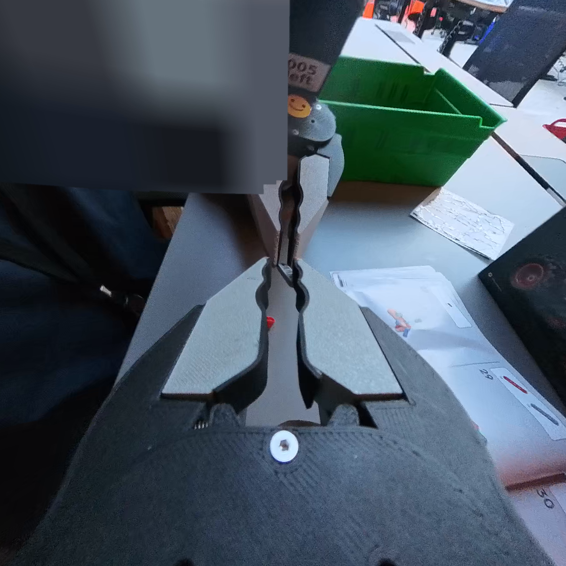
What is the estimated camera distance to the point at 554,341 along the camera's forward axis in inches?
8.24

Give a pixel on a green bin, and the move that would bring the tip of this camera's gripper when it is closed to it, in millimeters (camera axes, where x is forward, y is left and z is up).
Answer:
[398,128], offset (148, -146, 182)

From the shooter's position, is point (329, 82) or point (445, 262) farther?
point (329, 82)

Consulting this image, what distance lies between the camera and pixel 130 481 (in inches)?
1.75

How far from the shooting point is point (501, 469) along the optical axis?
0.495ft

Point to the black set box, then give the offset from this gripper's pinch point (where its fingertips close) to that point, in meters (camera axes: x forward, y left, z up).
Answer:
[536, 291], offset (0.070, -0.237, -0.022)

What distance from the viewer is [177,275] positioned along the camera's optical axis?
0.244 m

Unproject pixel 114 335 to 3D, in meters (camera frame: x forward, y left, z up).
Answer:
(0.264, 0.187, -0.058)

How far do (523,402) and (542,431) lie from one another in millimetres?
19

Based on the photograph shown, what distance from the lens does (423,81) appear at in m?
0.421

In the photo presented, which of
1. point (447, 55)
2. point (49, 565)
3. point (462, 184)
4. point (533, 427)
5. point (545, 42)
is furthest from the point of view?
point (447, 55)

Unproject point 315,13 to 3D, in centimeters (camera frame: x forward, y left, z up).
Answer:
(14.4, -2.0, 16.4)

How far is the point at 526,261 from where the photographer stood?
23.0 cm

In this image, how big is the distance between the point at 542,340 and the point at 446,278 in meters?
0.095

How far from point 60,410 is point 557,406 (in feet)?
1.444

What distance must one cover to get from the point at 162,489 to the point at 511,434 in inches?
8.69

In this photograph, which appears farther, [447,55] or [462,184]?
[447,55]

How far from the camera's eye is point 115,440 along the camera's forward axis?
5.4cm

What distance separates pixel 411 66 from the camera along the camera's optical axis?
0.405 metres
